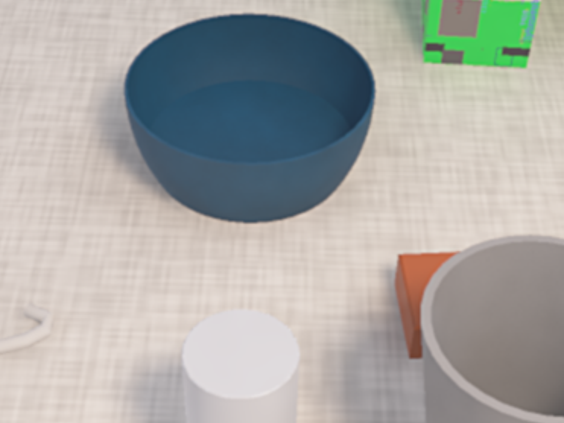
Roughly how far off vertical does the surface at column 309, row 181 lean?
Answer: 10°
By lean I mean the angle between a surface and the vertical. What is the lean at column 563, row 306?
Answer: 8°
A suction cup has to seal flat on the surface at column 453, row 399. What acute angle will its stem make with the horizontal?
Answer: 8°
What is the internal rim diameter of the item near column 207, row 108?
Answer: 4.1 inches
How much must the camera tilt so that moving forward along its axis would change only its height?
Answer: 48°
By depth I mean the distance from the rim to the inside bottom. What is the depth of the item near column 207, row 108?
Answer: 1.3 inches
